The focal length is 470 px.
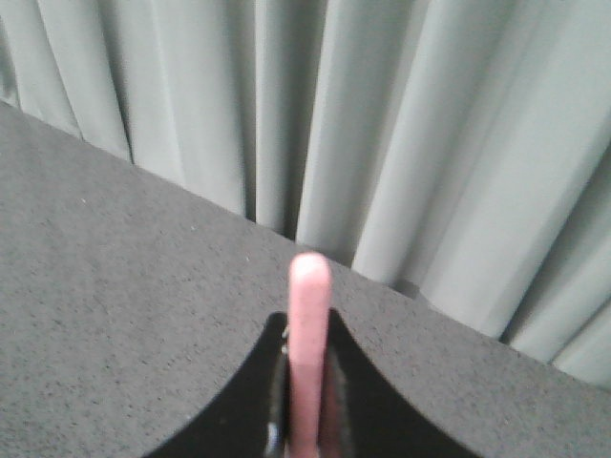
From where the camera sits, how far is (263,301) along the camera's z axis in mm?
531

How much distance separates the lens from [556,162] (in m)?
0.403

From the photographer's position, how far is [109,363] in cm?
45.2

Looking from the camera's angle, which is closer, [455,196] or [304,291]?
[304,291]

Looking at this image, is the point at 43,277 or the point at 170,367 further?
the point at 43,277

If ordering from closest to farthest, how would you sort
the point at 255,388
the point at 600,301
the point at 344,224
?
the point at 255,388 < the point at 600,301 < the point at 344,224

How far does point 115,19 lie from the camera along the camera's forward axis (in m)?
0.576

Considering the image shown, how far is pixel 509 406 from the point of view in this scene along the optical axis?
0.469m

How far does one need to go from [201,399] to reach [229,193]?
27.8 cm

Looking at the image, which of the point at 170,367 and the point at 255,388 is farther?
the point at 170,367

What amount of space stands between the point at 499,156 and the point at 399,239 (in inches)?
5.89

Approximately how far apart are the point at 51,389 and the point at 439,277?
0.417 m

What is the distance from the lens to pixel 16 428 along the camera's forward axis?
1.295ft

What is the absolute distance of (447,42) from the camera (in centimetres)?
40.3

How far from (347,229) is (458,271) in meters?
0.148

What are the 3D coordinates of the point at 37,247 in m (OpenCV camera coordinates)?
(-0.308, 0.034, 0.553)

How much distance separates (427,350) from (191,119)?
15.09 inches

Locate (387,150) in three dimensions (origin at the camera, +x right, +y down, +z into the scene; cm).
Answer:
(9.3, -7.4, 51.5)

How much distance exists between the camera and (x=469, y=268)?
514 millimetres

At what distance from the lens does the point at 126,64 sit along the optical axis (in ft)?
2.003

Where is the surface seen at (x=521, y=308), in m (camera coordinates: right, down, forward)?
(0.244, 0.101, 0.527)

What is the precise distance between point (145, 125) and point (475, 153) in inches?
17.14

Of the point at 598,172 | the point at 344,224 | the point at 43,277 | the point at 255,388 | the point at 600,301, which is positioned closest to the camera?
the point at 255,388
